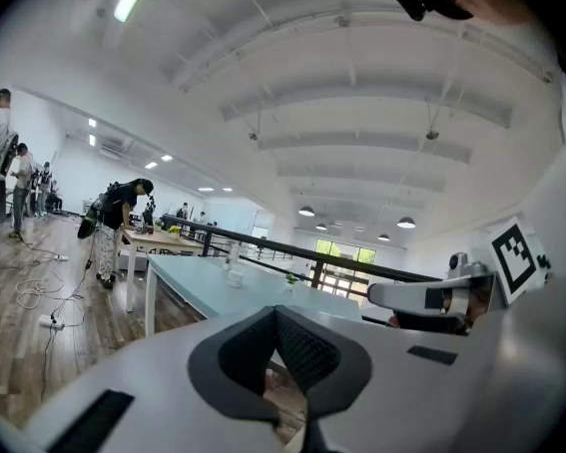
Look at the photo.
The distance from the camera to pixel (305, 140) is 148.7 inches.
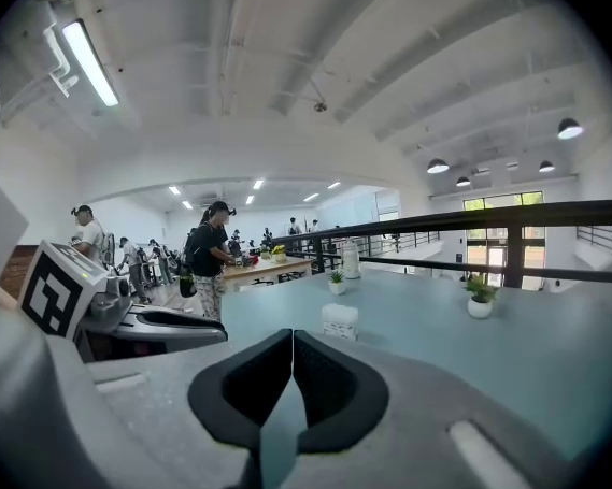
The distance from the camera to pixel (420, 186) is 206.0 inches.
